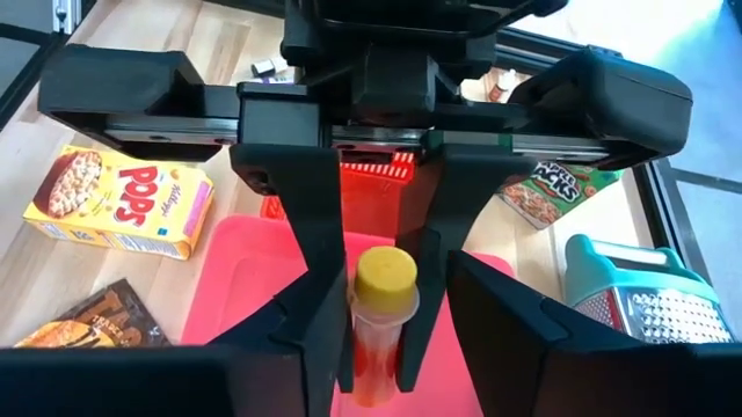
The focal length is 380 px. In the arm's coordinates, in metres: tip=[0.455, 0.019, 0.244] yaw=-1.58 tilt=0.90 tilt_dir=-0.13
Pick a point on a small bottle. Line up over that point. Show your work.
Small bottle: pixel (379, 319)
Going straight down, the gripper lands at: (405, 269)
Gap right in the image ≈ -0.009 m
Gap up in the image ≈ -0.016 m
Image right, in the arm's axes = (cos(yaw), sin(yaw)) = (cos(-1.58), sin(-1.58)) = (-0.009, -1.000)
Image up, in the arm's axes = (-sin(yaw), cos(yaw)) = (1.000, -0.009)
Move = gap right * image right + gap up * image up = -0.009 * (-0.009, -1.000) + (-0.016) * (1.000, -0.009) = (-0.016, 0.009) m
Target = tip + move = (0.455, 0.019) + (-0.016, 0.009) = (0.439, 0.028) m
Distance to move = sqrt((-0.016)^2 + 0.009^2) = 0.018 m
Lined up before moving (within 0.02 m)? 0.018 < 0.02, so yes
